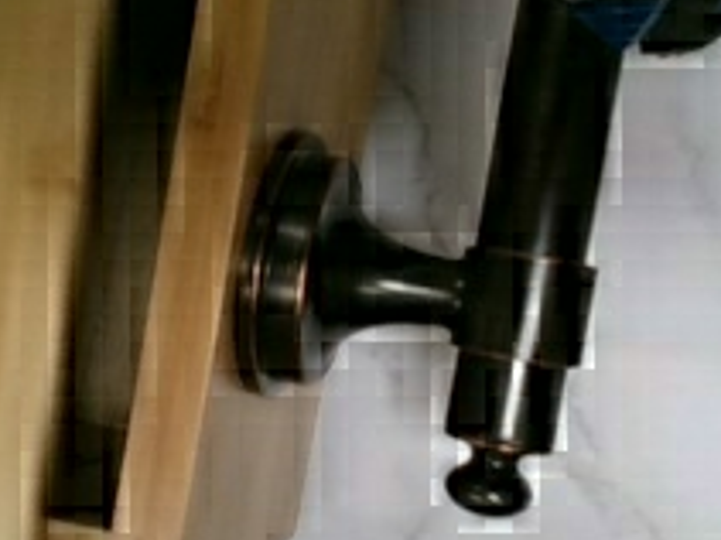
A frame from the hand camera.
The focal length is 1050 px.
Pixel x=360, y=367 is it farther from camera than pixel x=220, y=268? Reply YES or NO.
YES.

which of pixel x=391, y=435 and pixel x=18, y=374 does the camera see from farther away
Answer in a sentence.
Pixel x=391, y=435 is further.

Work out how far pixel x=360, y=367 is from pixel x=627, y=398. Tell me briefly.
Looks like 2.8 in.

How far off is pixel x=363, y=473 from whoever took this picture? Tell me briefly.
Approximately 11.3 in.

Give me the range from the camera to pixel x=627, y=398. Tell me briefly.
About 10.8 in.

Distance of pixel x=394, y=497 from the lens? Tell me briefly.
Somewhere near 11.2 in.

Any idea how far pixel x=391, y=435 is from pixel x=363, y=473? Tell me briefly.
Somewhere around 0.5 in.

